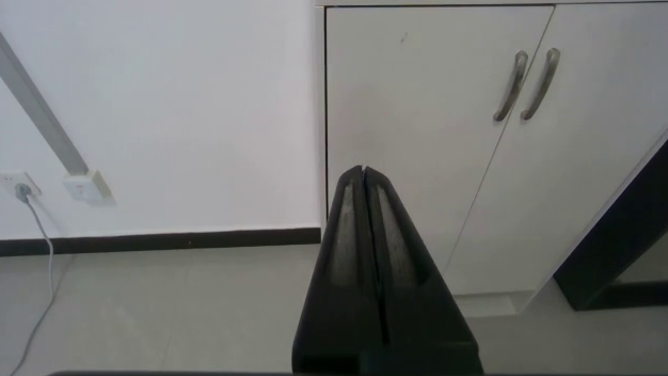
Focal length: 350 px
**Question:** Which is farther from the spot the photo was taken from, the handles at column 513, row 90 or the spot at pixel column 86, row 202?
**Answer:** spot at pixel column 86, row 202

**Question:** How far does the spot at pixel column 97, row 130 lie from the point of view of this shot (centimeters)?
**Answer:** 72.7

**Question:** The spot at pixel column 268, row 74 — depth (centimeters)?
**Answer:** 66.7

